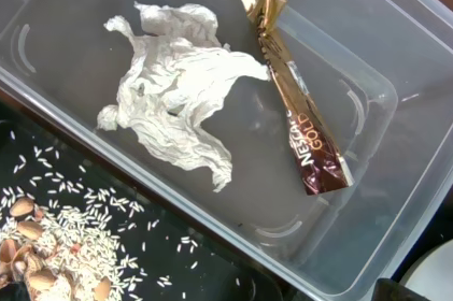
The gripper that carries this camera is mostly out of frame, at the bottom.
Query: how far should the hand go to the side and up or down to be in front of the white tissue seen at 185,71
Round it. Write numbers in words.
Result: left: one centimetre; up: three centimetres
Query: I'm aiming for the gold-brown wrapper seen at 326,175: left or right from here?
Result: right
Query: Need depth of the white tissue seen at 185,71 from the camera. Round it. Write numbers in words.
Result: twenty-four centimetres
